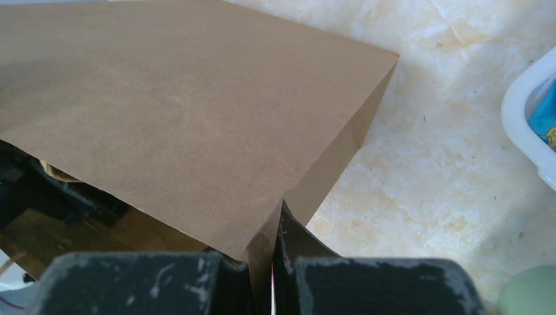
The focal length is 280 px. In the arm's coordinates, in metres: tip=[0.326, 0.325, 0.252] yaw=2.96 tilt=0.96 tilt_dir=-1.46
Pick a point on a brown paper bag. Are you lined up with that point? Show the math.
Brown paper bag: at (195, 103)
Going straight down, the gripper lands at: (270, 198)
Error right in the picture ≈ -0.042 m
Error up in the picture ≈ 0.052 m
Picture right, in the arm's axes = (cos(yaw), sin(yaw)) = (cos(2.96), sin(2.96)) = (-0.984, 0.181)
Picture up, in the arm's axes = (-sin(yaw), cos(yaw)) = (-0.181, -0.984)
Move = error right × picture right + error up × picture up = -0.042 × (-0.984, 0.181) + 0.052 × (-0.181, -0.984) = (0.032, -0.059) m
Target = tip + move = (0.326, 0.325) + (0.032, -0.059) = (0.358, 0.266) m
Distance to move = √(0.032² + (-0.059)²) = 0.067 m
Lined up (within 0.02 m)? 0.067 ≥ 0.02, so no
